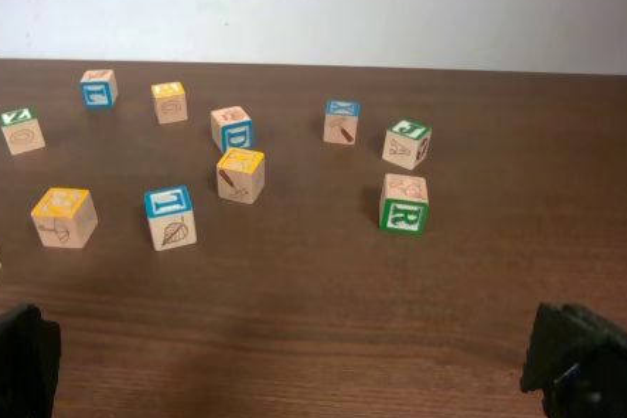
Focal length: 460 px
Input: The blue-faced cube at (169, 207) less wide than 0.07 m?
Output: Yes.
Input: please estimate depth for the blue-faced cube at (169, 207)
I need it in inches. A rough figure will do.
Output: 12 in.
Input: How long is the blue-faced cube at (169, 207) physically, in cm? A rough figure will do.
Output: 4 cm.
